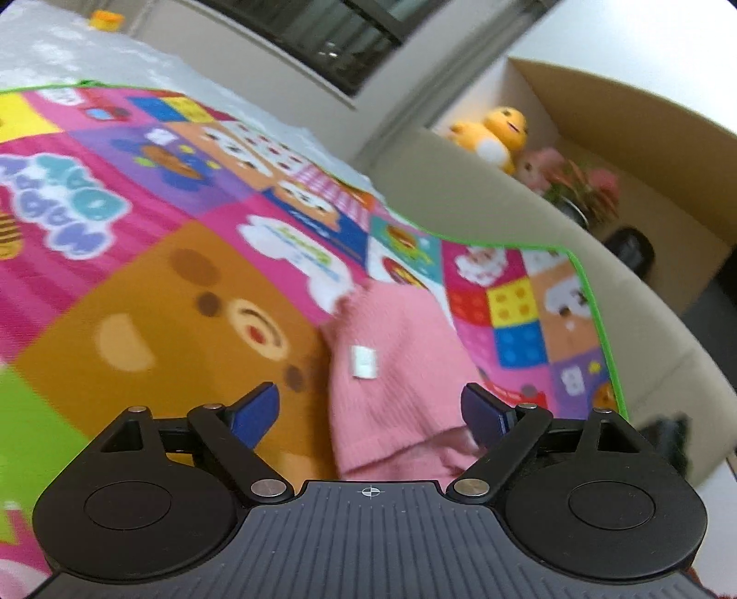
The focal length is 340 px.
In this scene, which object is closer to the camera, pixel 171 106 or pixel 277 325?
pixel 277 325

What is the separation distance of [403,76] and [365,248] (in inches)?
72.58

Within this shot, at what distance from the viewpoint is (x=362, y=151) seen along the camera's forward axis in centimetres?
205.1

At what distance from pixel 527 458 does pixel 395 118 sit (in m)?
2.227

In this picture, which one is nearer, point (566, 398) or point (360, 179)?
point (566, 398)

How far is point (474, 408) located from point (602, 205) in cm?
94.4

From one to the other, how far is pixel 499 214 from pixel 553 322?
342 mm

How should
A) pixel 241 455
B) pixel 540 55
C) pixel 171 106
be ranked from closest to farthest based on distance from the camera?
pixel 241 455, pixel 171 106, pixel 540 55

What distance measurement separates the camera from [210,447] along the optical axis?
0.071 metres

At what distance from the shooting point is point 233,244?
0.278 meters

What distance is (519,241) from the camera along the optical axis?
720mm

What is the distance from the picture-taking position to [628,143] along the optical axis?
94.2 cm

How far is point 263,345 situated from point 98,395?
12.0cm

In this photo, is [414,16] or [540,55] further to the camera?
[414,16]

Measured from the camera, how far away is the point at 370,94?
1881 millimetres

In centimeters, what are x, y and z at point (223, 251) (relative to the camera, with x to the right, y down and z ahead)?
(-11.9, -4.5, 25.9)

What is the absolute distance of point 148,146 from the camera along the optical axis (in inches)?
12.09

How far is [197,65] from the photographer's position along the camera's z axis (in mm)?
1452

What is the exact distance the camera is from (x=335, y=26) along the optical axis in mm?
1647

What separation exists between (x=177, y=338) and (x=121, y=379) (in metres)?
0.046

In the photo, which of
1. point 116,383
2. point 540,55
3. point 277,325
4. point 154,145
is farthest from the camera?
point 540,55

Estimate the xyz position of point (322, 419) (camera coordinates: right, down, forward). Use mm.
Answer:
(-31, 74, 216)

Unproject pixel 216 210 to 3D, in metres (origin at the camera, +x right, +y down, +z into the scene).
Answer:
(-0.149, -0.093, 0.301)
